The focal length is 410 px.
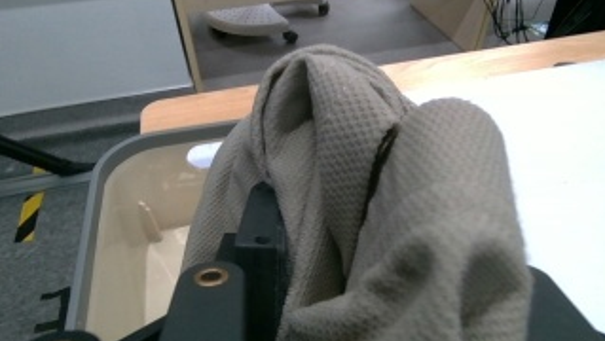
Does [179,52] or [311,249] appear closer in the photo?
[311,249]

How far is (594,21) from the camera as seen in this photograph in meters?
1.458

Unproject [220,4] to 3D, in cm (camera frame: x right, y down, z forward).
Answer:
(-27.8, -56.4, 141.9)

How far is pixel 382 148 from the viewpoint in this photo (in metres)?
0.075

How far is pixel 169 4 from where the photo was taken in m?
1.330

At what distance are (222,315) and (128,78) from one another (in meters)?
1.554

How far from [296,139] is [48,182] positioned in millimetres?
1430

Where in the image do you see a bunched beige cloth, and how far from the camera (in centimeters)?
(387, 245), 6.3 centimeters

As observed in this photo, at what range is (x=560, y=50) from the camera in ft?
1.917

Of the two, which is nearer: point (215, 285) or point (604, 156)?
point (215, 285)

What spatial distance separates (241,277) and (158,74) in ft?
5.039

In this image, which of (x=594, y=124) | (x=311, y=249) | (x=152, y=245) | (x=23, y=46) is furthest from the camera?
(x=23, y=46)

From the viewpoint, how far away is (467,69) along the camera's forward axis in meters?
0.549

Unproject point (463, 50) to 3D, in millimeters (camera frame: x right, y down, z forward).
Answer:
(723, -539, 1878)

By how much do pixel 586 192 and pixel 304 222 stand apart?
0.368m

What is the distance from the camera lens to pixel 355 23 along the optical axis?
6.790ft

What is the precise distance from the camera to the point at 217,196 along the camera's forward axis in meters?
0.122

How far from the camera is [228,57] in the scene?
6.029 feet
